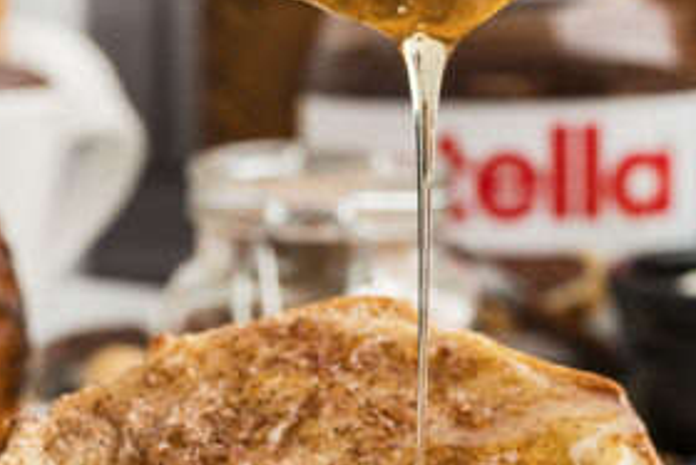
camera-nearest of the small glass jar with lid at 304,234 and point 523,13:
The small glass jar with lid at 304,234.
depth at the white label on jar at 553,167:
69.7 centimeters.
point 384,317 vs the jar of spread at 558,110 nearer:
Point 384,317.
